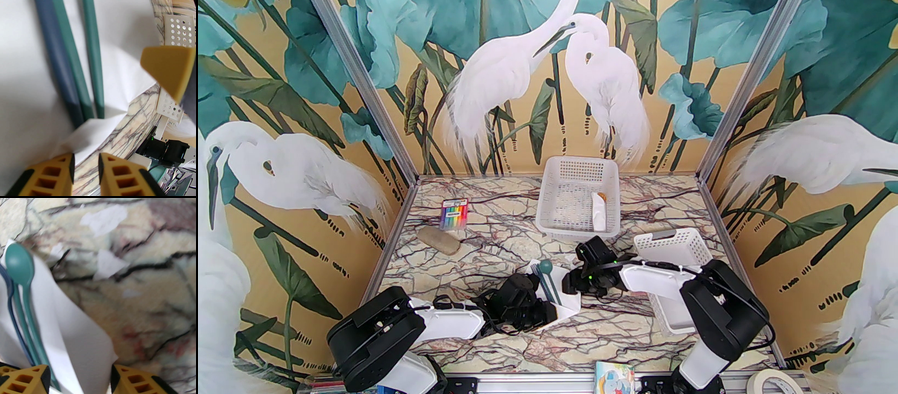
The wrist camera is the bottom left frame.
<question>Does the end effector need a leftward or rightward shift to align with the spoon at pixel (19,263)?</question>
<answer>left</answer>
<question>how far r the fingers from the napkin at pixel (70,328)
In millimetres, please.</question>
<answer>28 mm</answer>
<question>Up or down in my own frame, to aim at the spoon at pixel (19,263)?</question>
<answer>up</answer>
